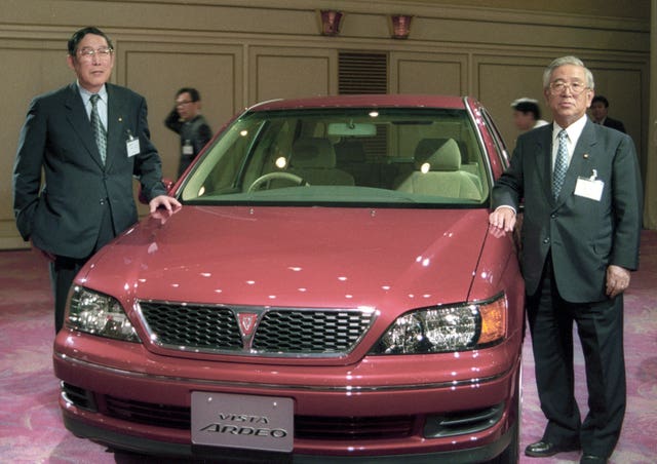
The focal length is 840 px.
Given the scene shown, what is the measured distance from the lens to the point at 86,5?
353 inches

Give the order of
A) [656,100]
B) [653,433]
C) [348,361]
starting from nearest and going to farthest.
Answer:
[348,361], [653,433], [656,100]

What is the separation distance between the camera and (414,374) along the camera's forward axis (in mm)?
2105

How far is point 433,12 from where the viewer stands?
10367 millimetres

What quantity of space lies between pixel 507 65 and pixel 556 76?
28.1 feet

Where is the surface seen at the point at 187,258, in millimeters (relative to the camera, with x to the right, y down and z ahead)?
(-413, 77, 2467)

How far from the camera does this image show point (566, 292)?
270cm

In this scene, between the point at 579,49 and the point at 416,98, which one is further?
the point at 579,49

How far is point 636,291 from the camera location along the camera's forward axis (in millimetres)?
6301

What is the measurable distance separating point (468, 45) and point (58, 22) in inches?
195

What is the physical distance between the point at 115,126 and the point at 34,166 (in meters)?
0.33

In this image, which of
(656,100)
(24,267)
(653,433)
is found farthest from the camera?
(656,100)

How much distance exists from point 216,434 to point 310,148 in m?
1.49

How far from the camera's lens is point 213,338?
2.22m

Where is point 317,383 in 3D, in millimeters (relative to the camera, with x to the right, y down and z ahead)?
(-27, 376, 2096)

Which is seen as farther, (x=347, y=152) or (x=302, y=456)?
(x=347, y=152)

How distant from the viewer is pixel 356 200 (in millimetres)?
3045

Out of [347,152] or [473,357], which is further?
[347,152]

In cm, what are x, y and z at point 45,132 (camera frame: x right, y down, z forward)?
(-102, -36, 304)

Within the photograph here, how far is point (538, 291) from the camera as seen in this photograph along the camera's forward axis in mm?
2795

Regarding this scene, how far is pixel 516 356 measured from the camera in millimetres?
2320

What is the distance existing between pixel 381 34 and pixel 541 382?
25.7 feet

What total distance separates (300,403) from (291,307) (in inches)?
9.6
